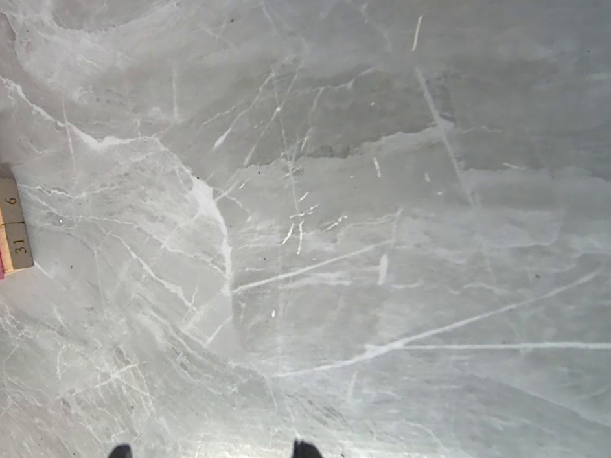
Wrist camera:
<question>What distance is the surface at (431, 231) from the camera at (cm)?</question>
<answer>17.6 centimeters.</answer>
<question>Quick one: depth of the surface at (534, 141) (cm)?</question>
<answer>16.7 centimeters.</answer>
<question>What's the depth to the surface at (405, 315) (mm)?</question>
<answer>180 millimeters.</answer>
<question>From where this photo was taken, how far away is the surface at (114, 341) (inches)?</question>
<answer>8.5 inches.</answer>
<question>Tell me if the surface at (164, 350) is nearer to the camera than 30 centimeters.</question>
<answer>Yes.</answer>
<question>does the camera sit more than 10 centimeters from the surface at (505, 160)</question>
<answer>Yes.</answer>
